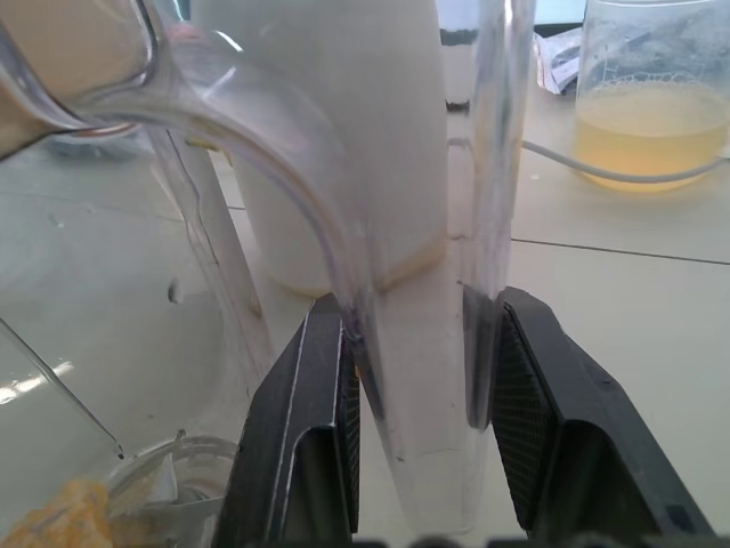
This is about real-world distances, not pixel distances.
Input: Give an estimate of the distance between the spot at pixel (349, 505) and the spot at pixel (558, 458).
Output: 3.0 centimeters
Input: How far back from the lens is the spot at pixel (322, 383)?
Output: 6.4 centimeters
Input: From this vantage point, how far off is the spot at pixel (570, 347)?
Output: 6.8 centimeters
Input: What's the front-to-back distance from the spot at pixel (558, 458) to the spot at pixel (655, 187), relative to the camera?
Output: 21.2 centimeters
Input: How far away does the spot at pixel (543, 316) sit from the point where this was shot?
Output: 7.4 centimeters
Input: Is it more than 4 centimeters from the camera to the spot at pixel (349, 505)? Write 1 for yes and 0 for no.
Output: 1
